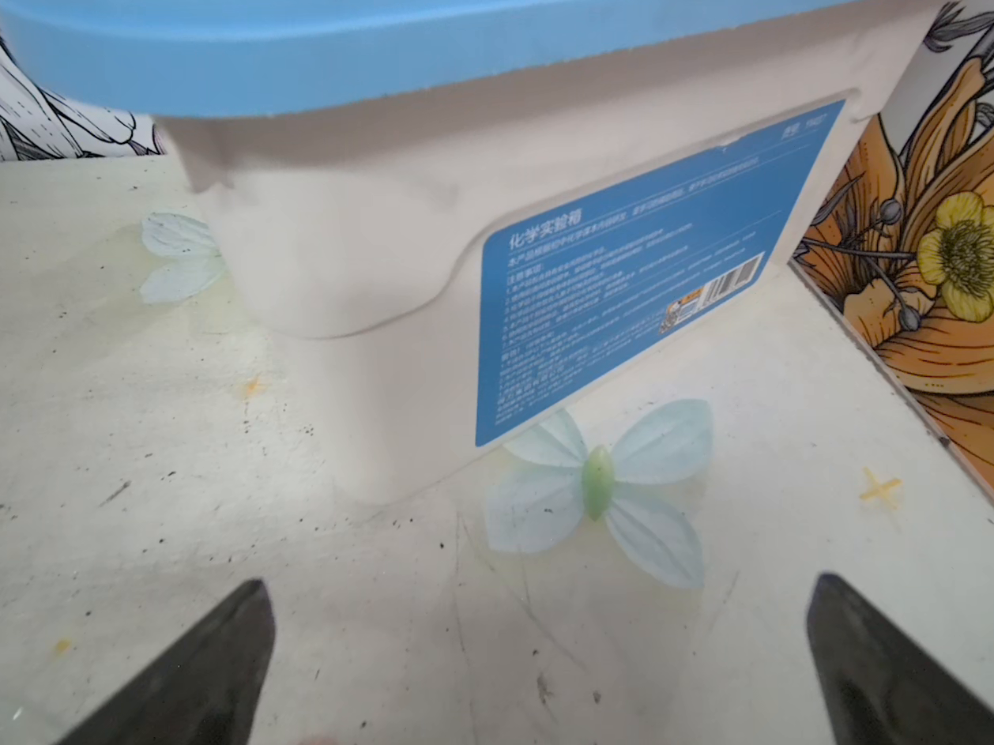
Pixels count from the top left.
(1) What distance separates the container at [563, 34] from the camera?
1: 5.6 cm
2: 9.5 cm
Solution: 2: 9.5 cm
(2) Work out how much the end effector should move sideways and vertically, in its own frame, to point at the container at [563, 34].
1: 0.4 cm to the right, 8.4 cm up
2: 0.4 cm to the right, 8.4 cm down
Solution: 1: 0.4 cm to the right, 8.4 cm up
